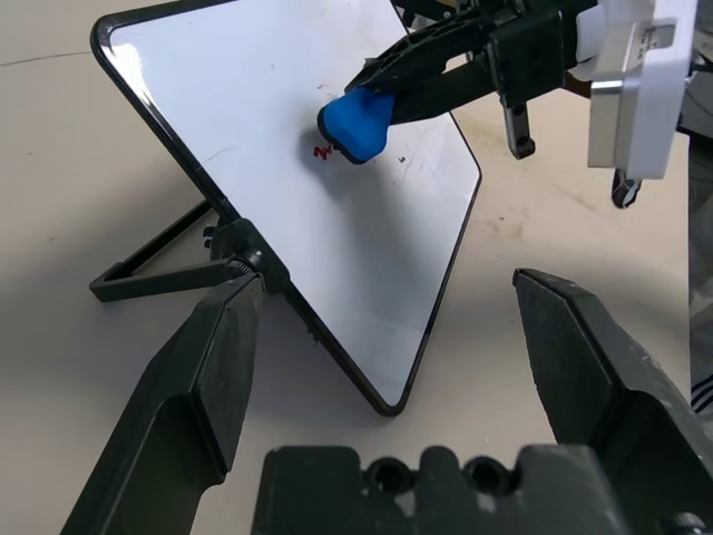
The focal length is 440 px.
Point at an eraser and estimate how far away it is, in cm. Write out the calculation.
Location: (357, 124)
Opposite edges: (345, 157), (360, 87)
Size in pixels = √((360 − 345)² + (157 − 87)²) = 72 px
True size ≈ 2.0 cm
Distance from the camera = focal length × true size ÷ size in pixels = 440 × 2.0 ÷ 72 = 12.2 cm
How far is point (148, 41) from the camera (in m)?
0.090
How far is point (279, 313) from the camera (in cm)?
14.8
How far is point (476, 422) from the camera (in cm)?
13.1
